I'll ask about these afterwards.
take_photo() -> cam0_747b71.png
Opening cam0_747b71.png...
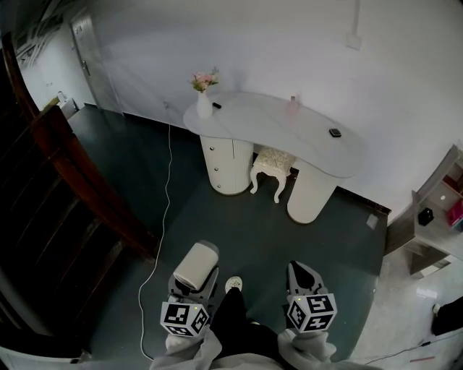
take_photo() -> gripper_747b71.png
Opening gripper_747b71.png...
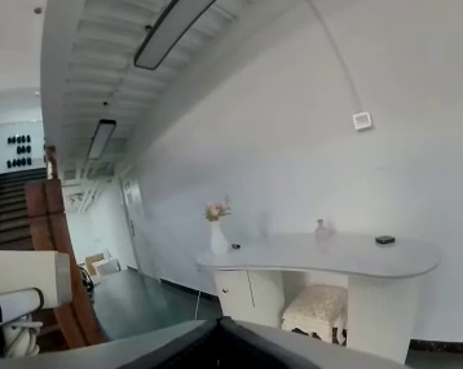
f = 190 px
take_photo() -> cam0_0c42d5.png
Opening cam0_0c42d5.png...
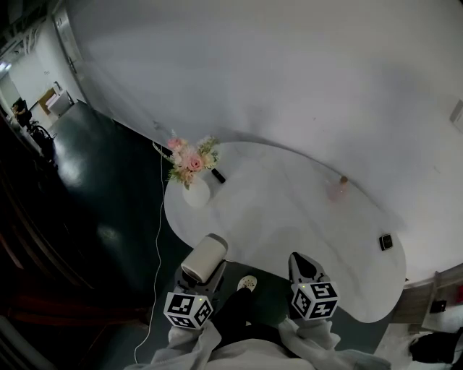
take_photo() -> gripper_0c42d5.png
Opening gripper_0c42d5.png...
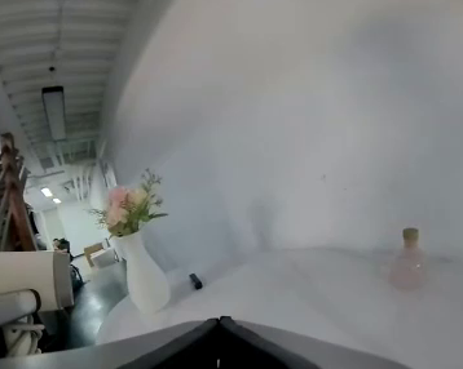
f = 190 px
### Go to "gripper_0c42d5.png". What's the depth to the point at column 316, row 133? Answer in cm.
about 52.2 cm

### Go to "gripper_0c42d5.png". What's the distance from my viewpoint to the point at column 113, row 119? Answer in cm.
about 197.2 cm

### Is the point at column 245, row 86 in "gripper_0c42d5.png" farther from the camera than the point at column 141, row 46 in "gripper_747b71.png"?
no

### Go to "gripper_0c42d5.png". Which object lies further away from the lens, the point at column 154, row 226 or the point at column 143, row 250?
the point at column 154, row 226

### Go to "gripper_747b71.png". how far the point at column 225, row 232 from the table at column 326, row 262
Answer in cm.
about 113.9 cm

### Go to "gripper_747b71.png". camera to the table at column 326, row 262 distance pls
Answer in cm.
about 63.9 cm

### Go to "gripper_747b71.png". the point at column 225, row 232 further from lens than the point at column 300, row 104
yes

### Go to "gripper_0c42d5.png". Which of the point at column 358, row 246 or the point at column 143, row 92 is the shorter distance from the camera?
the point at column 358, row 246

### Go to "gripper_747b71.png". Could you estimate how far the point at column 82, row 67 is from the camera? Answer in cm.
about 145.9 cm

